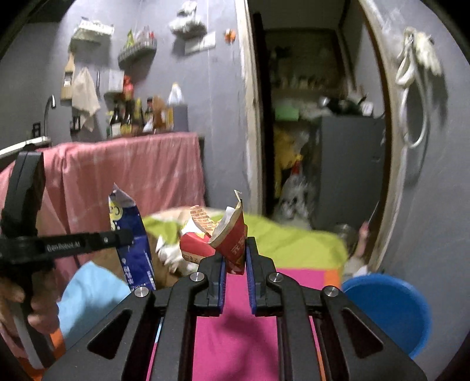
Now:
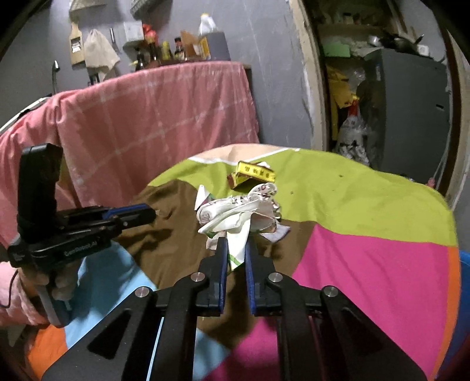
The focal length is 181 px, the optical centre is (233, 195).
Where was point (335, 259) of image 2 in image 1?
[237, 277]
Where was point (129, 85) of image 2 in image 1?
[114, 151]
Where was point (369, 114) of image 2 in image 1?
[309, 172]
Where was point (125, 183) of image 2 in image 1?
[103, 227]
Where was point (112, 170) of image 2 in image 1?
[95, 215]
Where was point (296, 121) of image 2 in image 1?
[236, 186]
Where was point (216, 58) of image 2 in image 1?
[177, 128]
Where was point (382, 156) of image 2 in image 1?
[318, 210]
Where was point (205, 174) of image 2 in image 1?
[162, 229]
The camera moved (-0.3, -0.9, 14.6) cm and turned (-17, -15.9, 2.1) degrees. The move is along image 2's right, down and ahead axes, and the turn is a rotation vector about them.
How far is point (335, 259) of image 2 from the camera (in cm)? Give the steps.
Match in image 1: (237, 277)
Lens distortion: too large to triangulate
Depth by eye ≈ 13.3 cm
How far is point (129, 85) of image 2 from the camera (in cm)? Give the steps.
Match in image 1: (114, 151)
Lens distortion: too large to triangulate
Depth by eye ≈ 25.1 cm
